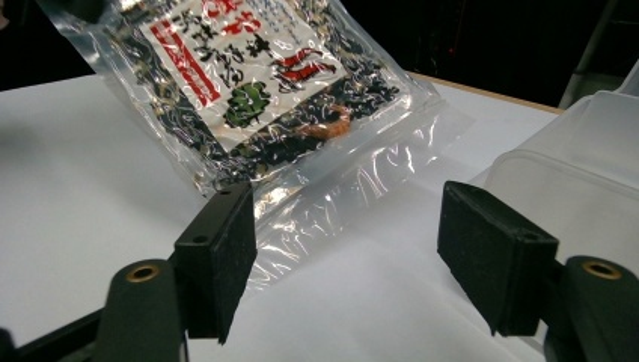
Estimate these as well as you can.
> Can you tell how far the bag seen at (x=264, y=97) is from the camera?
About 0.225 m
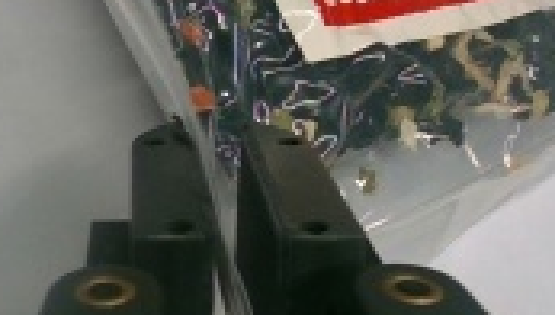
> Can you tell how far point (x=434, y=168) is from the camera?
About 0.138 m
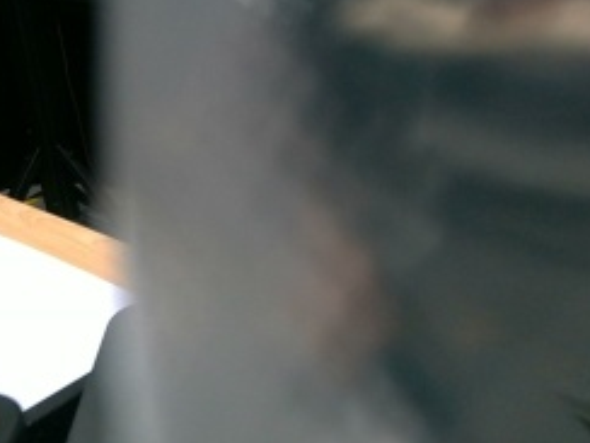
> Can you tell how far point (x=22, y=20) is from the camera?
About 1.279 m
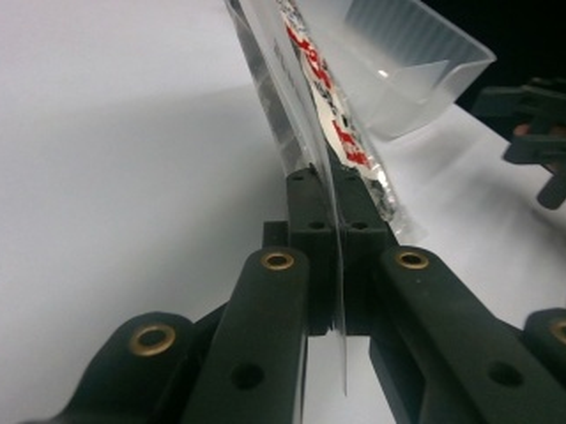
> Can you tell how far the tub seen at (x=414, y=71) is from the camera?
About 0.372 m
